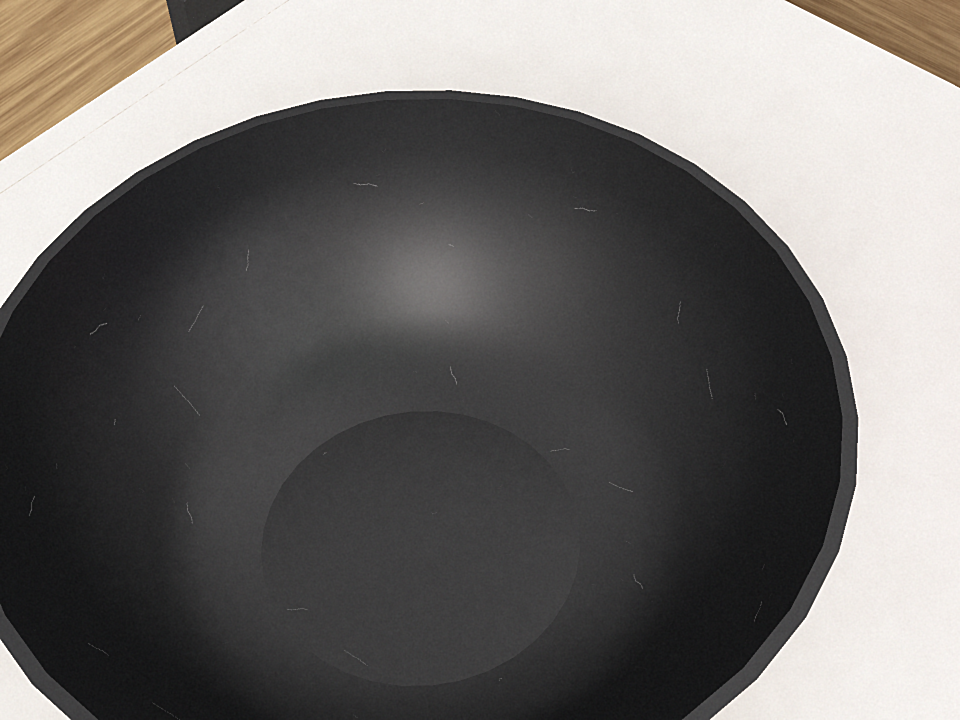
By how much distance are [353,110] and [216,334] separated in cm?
6.1

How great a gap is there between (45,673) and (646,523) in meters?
0.14

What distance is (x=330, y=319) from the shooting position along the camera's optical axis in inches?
14.35

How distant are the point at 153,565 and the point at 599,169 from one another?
0.13 metres

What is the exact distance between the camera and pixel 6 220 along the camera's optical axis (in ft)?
1.34

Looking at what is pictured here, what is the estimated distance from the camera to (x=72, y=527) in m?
0.31

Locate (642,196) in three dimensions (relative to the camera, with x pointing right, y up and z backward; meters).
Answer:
(0.037, 0.037, -0.342)

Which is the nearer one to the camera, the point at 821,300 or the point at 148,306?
the point at 821,300

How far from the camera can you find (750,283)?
0.33 meters

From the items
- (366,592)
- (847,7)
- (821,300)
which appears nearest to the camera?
(821,300)

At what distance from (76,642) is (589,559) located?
0.11m

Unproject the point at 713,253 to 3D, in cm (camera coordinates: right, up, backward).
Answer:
(5.2, 2.4, -33.3)

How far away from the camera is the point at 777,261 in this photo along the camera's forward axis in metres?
0.32

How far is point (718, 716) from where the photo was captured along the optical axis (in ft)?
1.04

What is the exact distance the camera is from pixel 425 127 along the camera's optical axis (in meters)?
0.35

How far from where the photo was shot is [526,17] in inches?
17.99

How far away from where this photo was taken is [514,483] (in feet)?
1.14

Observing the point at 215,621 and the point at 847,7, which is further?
the point at 847,7

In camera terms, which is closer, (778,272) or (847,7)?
(778,272)

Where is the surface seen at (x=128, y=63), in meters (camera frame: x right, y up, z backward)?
(-0.276, 0.233, -1.185)

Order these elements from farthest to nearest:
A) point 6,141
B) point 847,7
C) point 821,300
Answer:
1. point 6,141
2. point 847,7
3. point 821,300

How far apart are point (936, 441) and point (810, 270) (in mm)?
59

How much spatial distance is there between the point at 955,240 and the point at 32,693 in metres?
0.26
